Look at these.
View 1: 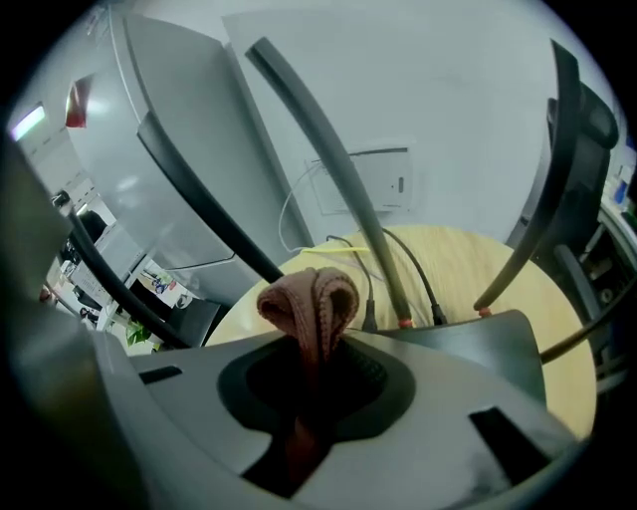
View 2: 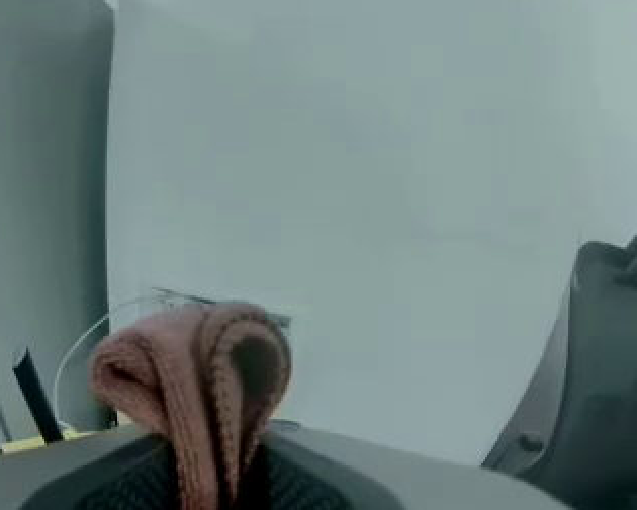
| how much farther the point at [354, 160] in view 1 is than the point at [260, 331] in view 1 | 20 centimetres |
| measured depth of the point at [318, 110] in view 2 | 47 centimetres |
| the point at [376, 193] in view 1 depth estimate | 43 centimetres |
